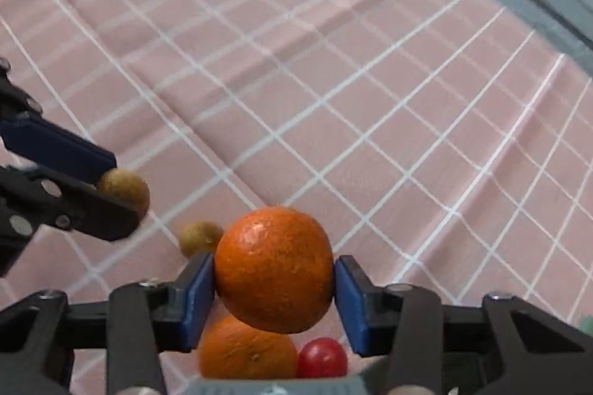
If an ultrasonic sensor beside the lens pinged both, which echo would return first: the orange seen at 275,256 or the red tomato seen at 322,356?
the orange
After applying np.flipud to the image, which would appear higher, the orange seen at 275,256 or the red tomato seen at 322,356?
the red tomato
